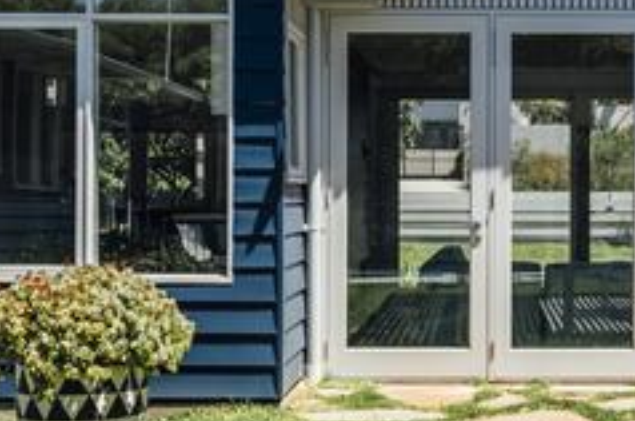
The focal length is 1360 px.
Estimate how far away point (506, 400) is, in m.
8.12
